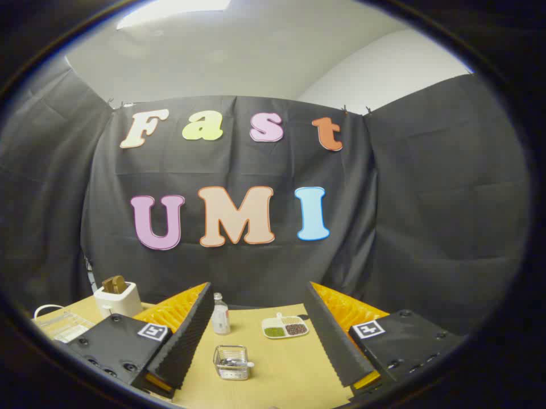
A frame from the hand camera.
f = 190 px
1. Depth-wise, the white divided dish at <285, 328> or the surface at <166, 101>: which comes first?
The white divided dish at <285, 328>
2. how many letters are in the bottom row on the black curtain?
there are three letters in the bottom row.
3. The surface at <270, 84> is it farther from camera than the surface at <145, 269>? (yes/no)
Yes
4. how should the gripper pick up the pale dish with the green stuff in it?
grip it gently by the edge and keep it level so nothing spills out.
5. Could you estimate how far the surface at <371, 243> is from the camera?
96.5 centimeters
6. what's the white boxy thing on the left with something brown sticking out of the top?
it looks like a toaster with bread in it.
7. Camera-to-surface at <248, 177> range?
93.7 centimeters
